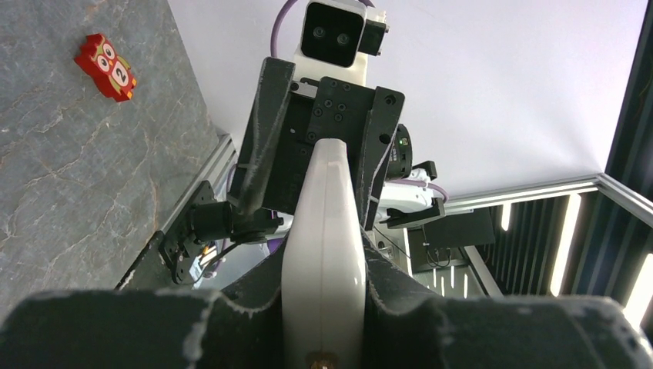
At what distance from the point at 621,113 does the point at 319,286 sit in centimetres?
101.6

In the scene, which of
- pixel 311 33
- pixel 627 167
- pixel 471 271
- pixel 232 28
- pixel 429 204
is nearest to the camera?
pixel 311 33

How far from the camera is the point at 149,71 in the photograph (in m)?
0.505

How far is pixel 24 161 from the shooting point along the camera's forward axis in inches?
11.35

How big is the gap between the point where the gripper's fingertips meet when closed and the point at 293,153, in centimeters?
9.6

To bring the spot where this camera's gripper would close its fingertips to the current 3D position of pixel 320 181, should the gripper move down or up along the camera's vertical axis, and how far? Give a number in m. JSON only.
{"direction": "up", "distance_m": 0.021}

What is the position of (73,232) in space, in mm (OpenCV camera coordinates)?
(-256, 48, 326)

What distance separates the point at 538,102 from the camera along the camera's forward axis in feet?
2.518

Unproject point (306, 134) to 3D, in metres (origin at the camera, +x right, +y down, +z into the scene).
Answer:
(-0.018, -0.036, 0.233)

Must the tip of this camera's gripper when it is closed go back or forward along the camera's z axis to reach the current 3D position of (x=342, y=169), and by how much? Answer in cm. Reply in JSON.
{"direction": "back", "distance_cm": 2.7}

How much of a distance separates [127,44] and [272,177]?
1.275 feet

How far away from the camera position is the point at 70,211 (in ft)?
1.069

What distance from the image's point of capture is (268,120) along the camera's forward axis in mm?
195

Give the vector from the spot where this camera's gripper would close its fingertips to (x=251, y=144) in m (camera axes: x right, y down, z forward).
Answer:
(-0.052, -0.047, 0.073)

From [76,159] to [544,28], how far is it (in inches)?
33.29

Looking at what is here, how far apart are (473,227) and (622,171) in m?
1.782

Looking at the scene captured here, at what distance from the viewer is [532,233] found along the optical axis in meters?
3.357

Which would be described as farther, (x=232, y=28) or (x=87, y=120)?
(x=232, y=28)

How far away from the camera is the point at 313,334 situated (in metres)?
0.069

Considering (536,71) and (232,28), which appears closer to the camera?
(232,28)

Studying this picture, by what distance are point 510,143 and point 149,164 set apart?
2.599 ft

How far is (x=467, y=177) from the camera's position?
34.47 inches

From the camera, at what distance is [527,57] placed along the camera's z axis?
0.715 metres

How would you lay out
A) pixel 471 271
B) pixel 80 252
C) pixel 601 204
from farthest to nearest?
pixel 471 271 > pixel 601 204 > pixel 80 252

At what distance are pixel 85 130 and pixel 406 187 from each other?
0.403 m

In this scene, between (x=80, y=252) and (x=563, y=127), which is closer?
(x=80, y=252)

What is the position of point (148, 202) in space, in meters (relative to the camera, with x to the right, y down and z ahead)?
(-0.251, 0.025, 0.451)
